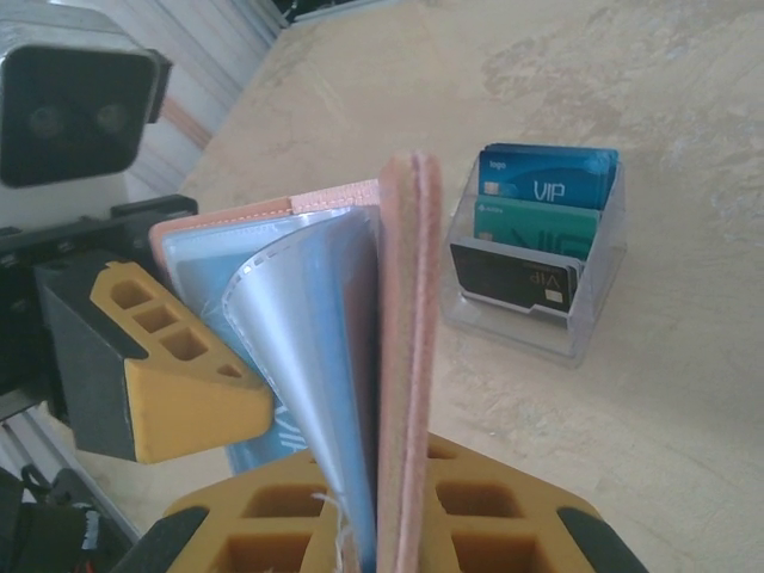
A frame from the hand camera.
If pixel rows were numbered from the bottom of the photo upward, which of the black VIP card @ [523, 283] or the blue credit card @ [542, 173] would sit on a higher-numbered row?
the blue credit card
Is the gripper's left side, from the camera's view, the side facing the black VIP card @ [523, 283]?
no
